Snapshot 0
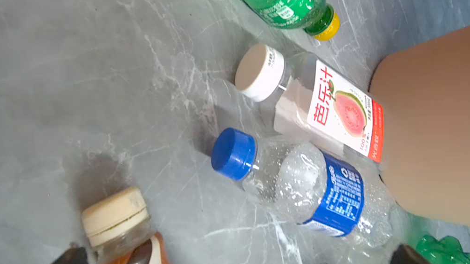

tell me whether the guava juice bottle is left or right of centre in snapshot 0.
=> right
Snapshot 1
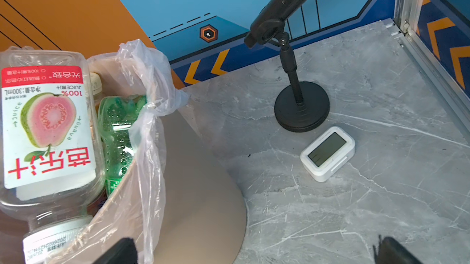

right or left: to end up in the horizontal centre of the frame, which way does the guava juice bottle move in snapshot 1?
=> right
